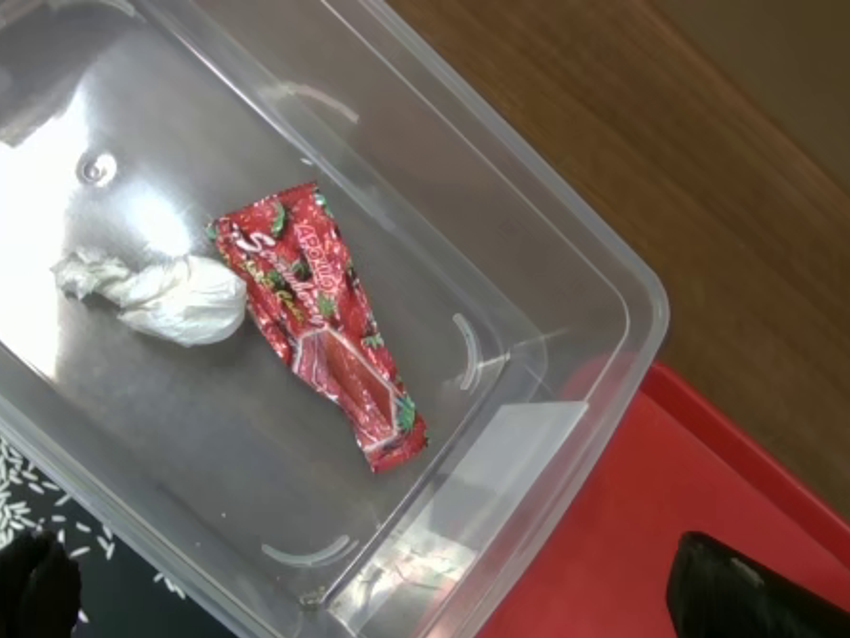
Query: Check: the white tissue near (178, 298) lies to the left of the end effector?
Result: yes
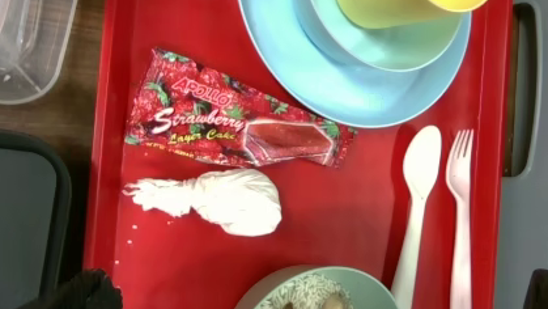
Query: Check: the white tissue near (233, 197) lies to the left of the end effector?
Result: yes
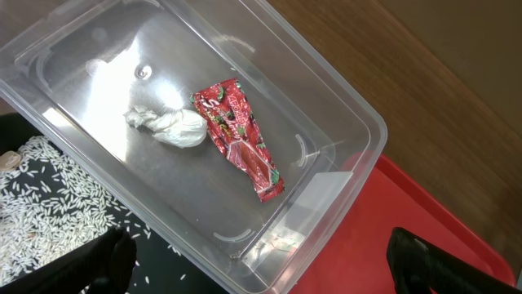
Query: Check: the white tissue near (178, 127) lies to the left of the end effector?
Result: yes
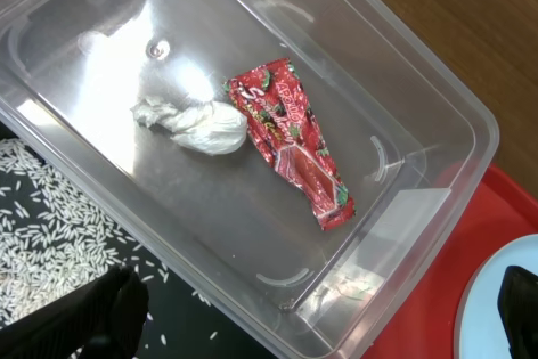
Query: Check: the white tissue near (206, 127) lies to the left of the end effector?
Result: yes
